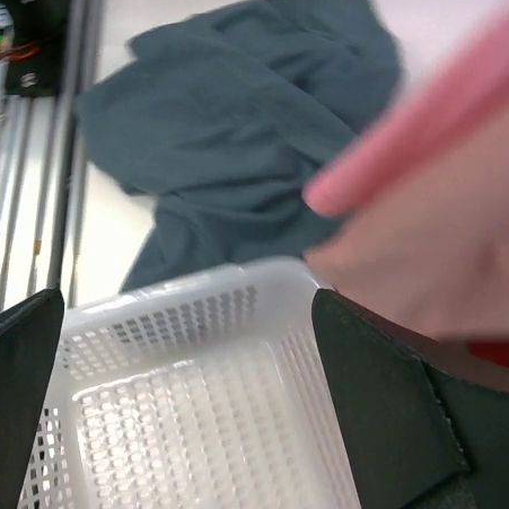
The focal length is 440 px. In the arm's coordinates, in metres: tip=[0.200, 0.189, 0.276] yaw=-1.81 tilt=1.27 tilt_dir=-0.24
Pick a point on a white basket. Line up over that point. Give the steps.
White basket: pixel (190, 401)
Where the gripper would land: (194, 380)
Gap right in the picture ~ -0.004 m
Gap up in the picture ~ -0.017 m
Picture right, in the arm's axes = (cos(yaw), sin(yaw)) = (cos(-1.81), sin(-1.81)) = (-0.237, -0.972)
Picture up, in the arm's axes = (-sin(yaw), cos(yaw)) = (0.972, -0.237)
Move = gap right * picture right + gap up * picture up = -0.004 * (-0.237, -0.972) + (-0.017) * (0.972, -0.237) = (-0.016, 0.008) m
New position = tip + move = (0.200, 0.189) + (-0.016, 0.008) = (0.184, 0.197) m
Length of the move = sqrt((-0.016)**2 + 0.008**2) = 0.018 m
Already lined up (within 0.02 m)? 0.018 < 0.02, so yes
